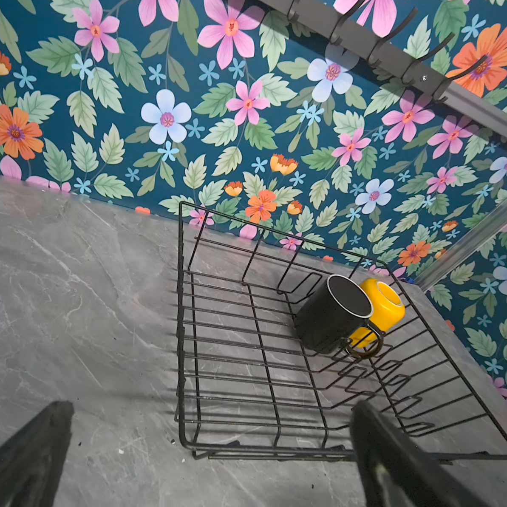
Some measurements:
- In a selfie-style mirrored version of this photo, is the black mug at (336, 309) on the left side?
= yes
- To tow the black mug at (336, 309) further from the centre of the photo, which side of it should the rope be tied to, right or left?
= right
